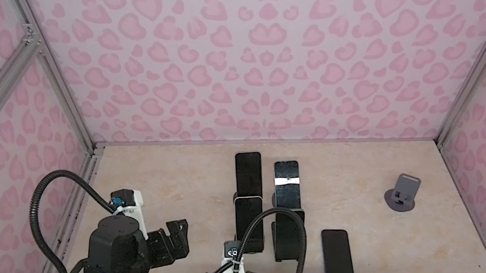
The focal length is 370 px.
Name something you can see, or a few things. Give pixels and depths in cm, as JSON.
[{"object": "diagonal aluminium frame bar", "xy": [27, 47], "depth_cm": 89.2}]
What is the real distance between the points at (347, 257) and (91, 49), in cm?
87.7
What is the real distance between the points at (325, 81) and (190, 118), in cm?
43.6
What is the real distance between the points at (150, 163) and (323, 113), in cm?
57.9
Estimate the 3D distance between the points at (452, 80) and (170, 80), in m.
0.831
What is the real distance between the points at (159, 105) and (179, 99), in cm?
6.8
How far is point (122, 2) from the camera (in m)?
0.908
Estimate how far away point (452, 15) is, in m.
0.943
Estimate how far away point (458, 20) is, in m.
0.954
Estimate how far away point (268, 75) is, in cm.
107.7
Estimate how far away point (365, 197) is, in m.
1.092
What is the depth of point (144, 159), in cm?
119.1
